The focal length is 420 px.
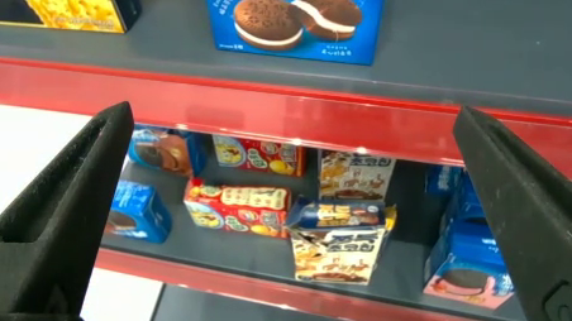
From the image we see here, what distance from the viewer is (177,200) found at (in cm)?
64.5

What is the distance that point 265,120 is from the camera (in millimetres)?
255

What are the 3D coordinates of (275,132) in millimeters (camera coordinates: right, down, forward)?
(-7, -18, 263)

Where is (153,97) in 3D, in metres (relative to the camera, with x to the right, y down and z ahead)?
(-0.084, -0.040, 0.256)

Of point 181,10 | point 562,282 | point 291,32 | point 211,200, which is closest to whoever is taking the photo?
point 562,282

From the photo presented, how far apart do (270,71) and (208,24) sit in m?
0.070

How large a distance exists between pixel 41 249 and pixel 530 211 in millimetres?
102

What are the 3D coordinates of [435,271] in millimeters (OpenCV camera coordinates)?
(184, 136, 528)

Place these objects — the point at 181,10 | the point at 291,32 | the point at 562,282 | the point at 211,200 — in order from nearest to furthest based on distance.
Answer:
the point at 562,282 < the point at 291,32 < the point at 181,10 < the point at 211,200

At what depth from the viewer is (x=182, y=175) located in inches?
26.11

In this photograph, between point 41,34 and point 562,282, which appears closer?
point 562,282

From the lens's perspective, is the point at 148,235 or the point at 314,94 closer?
the point at 314,94

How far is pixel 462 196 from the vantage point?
1.747 feet

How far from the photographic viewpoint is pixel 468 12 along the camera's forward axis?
0.290m

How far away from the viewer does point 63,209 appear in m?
0.083

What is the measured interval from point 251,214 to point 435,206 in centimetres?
28.7

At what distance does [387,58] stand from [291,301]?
0.431m

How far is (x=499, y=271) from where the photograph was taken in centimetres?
49.0

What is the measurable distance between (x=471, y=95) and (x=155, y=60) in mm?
189

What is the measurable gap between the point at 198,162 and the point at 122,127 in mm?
552

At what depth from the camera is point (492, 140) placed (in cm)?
11.2

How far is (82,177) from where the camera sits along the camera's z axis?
0.091 metres

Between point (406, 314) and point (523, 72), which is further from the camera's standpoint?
point (406, 314)
